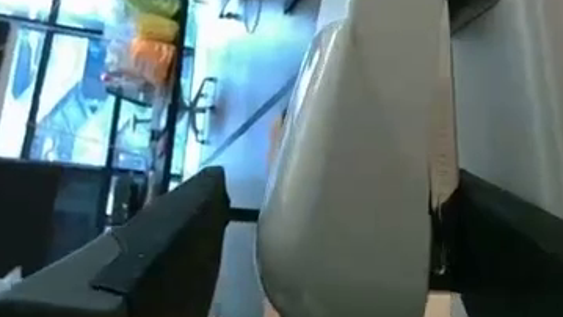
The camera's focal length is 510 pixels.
I'd like the distance from the camera to the white bottle located at (370, 140). A rough figure will do.

About 0.1 m

camera to the surface at (129, 115) distance pls
A rough figure will do.

About 3.9 m

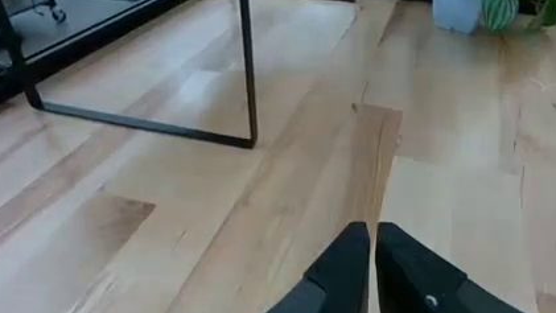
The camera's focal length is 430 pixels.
I'd like the distance from the camera to the surface at (502, 284). A rough figure will do.

About 0.2 m

camera to the surface at (256, 161) distance pls
A rough figure will do.

About 0.3 m

